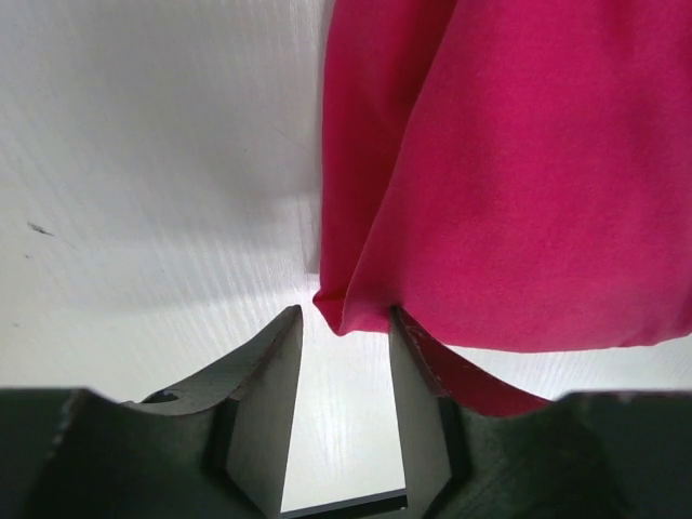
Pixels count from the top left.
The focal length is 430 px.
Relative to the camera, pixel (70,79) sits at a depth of 11.7 cm.
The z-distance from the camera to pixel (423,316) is 14.4 cm.
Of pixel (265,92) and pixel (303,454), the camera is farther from pixel (303,454).
